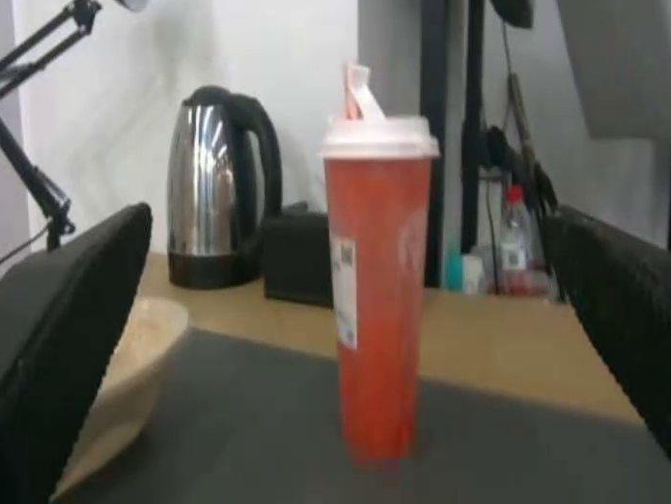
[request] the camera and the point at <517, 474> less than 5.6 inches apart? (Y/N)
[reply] N
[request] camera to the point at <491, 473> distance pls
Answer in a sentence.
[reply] In this image, the depth of the point at <491, 473> is roughly 349 millimeters.
